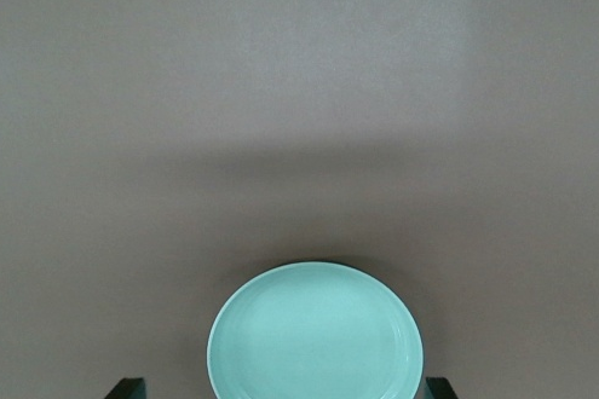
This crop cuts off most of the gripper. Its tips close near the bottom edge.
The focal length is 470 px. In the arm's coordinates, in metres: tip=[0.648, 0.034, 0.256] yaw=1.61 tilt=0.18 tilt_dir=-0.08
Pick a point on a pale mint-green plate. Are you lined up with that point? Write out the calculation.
Pale mint-green plate: pixel (316, 345)
Spot straight below the gripper: (309, 201)
Error right in the image ≈ 0.003 m
Error up in the image ≈ -0.139 m
Image right, in the arm's axes = (cos(yaw), sin(yaw)) = (cos(1.61), sin(1.61)) = (-0.039, 0.999)
Image up, in the arm's axes = (-sin(yaw), cos(yaw)) = (-0.999, -0.039)
Move = error right × image right + error up × image up = 0.003 × (-0.039, 0.999) + (-0.139) × (-0.999, -0.039) = (0.139, 0.008) m
Goal = tip + move = (0.648, 0.034) + (0.139, 0.008) = (0.787, 0.042) m
Distance to move = √(0.139² + 0.008²) = 0.139 m
Lined up (within 0.02 m)? 0.139 ≥ 0.02, so no
